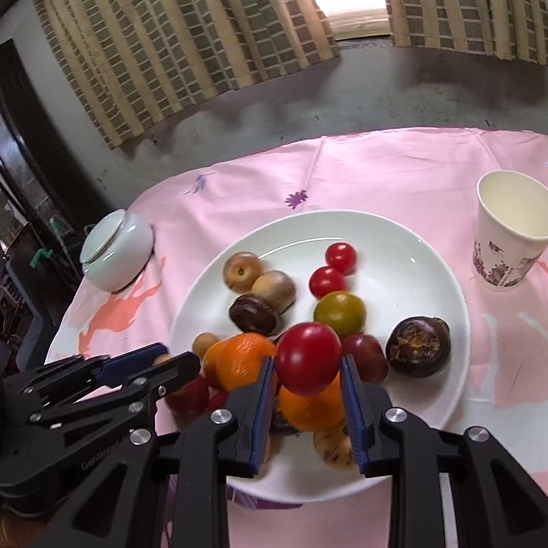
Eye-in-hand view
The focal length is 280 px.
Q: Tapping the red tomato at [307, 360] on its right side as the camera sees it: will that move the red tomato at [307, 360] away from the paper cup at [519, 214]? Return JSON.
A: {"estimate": "yes"}
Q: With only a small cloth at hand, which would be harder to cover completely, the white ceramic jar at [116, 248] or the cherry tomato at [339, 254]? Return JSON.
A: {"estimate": "the white ceramic jar"}
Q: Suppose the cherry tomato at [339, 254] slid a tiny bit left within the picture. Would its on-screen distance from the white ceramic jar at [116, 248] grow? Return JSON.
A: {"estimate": "no"}
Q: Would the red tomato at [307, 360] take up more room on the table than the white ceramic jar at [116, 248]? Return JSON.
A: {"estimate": "no"}
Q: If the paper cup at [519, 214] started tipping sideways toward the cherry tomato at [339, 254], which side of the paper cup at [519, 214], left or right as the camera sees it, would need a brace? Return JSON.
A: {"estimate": "left"}
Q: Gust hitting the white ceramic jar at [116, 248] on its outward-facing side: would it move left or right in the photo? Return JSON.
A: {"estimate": "right"}
